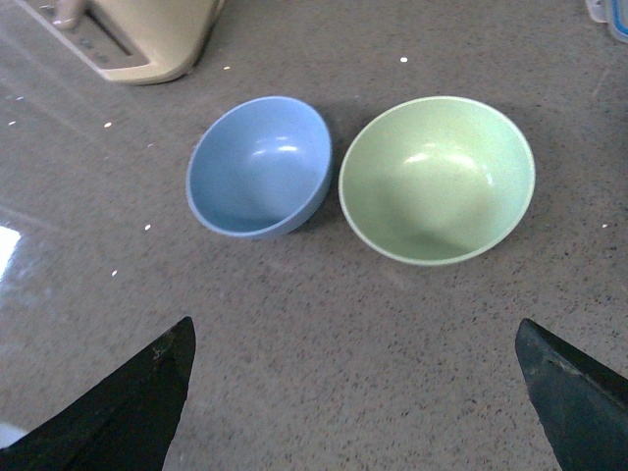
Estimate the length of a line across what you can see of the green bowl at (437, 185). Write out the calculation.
Real size ~ 13.1 cm
Edge pixels: (340, 181), (534, 181)
Apparent size = 534 - 340 = 194 px
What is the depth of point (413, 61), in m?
0.379
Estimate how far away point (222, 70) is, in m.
0.462
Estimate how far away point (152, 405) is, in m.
0.077
